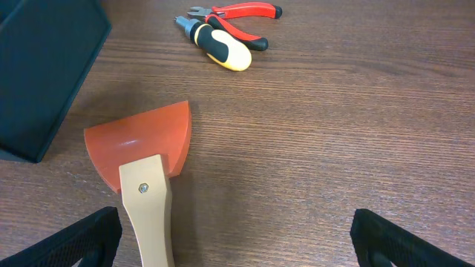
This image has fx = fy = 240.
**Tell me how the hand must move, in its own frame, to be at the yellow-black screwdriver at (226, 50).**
Left by 9 mm / up by 47 mm / forward by 168 mm.

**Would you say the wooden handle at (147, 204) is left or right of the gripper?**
Left.

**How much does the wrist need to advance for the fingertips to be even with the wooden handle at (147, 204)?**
Around 64 mm.

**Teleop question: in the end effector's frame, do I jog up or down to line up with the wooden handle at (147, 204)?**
Down.

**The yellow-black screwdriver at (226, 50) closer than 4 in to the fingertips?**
Nope.

